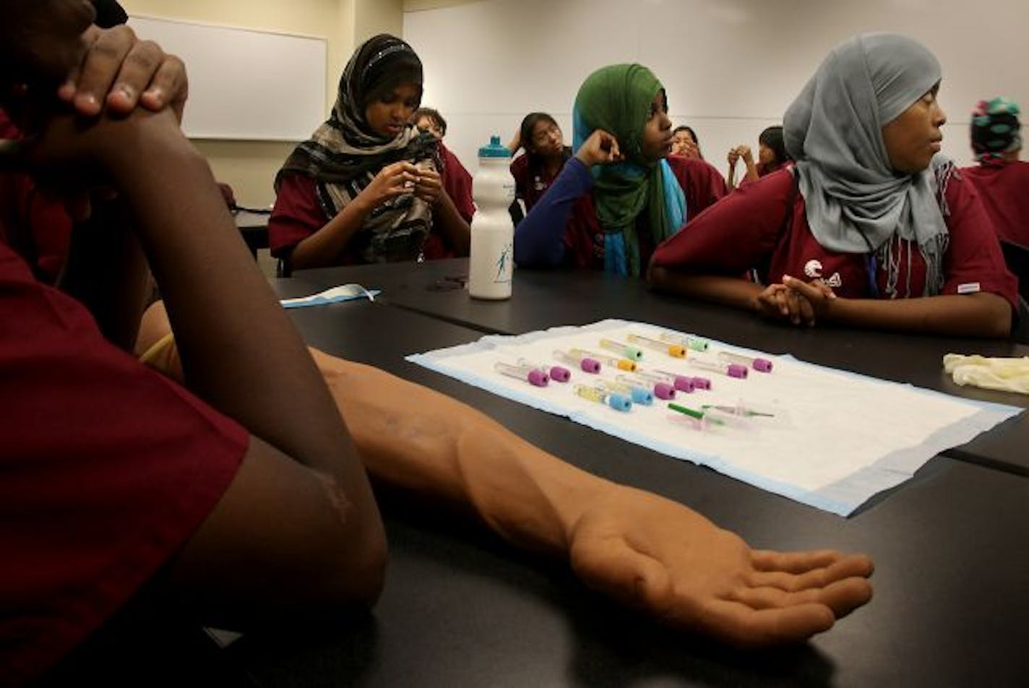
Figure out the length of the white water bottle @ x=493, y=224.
22.3 cm
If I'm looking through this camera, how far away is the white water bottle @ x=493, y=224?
168.2 cm
